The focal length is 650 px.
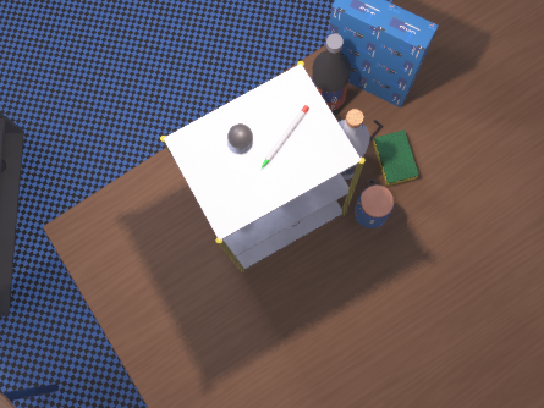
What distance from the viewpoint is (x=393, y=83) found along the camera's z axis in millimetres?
1355

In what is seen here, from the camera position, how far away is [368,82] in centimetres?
141.3

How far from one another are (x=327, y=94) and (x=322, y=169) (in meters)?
0.371

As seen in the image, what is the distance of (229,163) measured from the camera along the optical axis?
1.003 metres

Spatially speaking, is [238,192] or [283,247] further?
[283,247]

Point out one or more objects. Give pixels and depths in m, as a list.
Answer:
- jar [374,207]: 1.281 m
- bottle [331,73]: 1.248 m
- pen [285,136]: 0.999 m
- box [380,43]: 1.222 m

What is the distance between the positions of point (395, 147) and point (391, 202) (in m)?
0.173

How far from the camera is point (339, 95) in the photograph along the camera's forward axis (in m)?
1.340

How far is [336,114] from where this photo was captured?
145.0 centimetres

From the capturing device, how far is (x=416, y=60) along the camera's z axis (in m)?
1.212

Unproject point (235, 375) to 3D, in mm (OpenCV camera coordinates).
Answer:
(-76, 354, 1346)

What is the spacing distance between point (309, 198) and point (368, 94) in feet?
1.264

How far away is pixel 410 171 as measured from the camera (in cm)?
139.0

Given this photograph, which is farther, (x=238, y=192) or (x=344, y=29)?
(x=344, y=29)

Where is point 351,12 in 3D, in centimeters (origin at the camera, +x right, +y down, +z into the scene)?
(14.6, -35.2, 118.4)

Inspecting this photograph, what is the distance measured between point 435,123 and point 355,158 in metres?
0.514

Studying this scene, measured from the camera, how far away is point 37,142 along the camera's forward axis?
2.460m

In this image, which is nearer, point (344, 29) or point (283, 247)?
point (344, 29)
